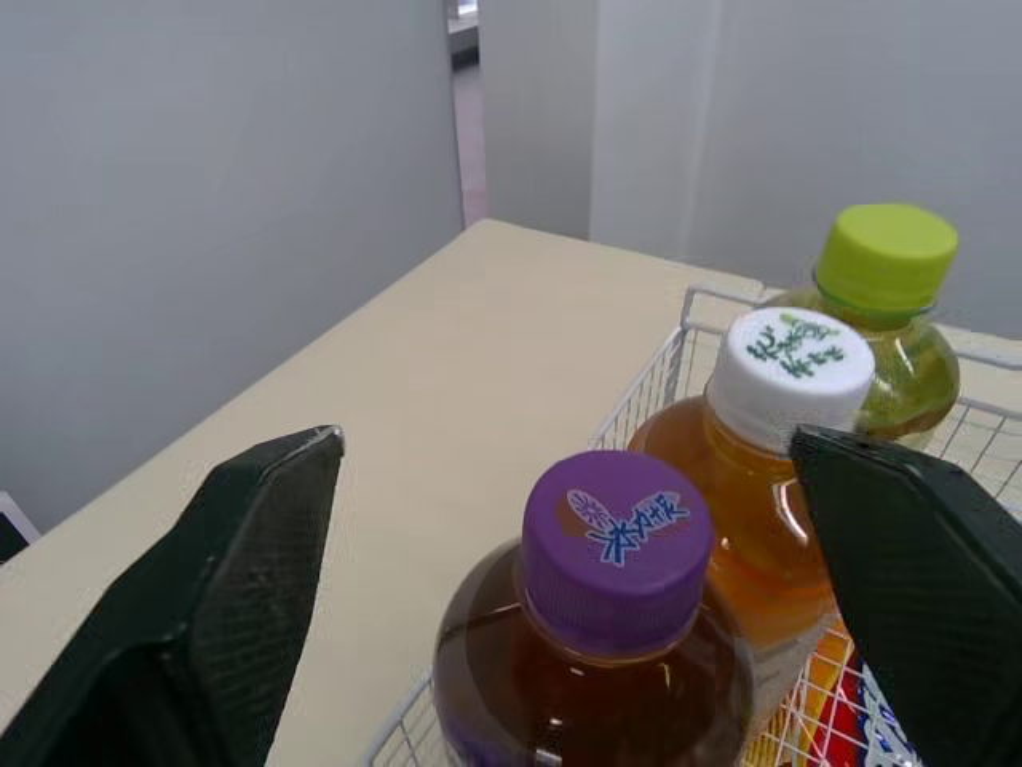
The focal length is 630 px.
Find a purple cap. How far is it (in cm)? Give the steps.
Position in the image: (615, 529)
Opposite edges: (603, 659), (626, 451)
Apparent span = √((626 - 603)² + (659 - 451)²) = 209 px
Real span ≈ 3.2 cm
Depth = focal length · real span / apparent span = 630 · 3.2 / 209 = 9.6 cm
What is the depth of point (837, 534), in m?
0.088
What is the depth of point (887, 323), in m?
0.168
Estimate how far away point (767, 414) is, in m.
0.125
